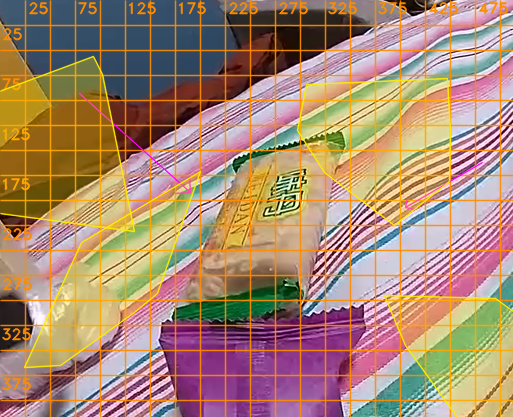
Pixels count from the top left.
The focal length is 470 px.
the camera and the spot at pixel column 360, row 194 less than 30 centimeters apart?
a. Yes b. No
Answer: a
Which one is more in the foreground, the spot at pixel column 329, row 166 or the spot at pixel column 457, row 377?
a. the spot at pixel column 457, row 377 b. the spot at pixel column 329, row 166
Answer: a
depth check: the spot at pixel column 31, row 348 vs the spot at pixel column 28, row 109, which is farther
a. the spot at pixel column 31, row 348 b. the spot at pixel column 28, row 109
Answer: b
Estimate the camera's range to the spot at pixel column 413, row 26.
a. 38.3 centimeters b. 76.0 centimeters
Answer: a
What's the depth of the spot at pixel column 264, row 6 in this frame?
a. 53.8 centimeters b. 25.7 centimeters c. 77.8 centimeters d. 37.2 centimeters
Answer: c
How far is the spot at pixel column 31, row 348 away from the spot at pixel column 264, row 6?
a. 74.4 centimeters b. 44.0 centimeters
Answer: a
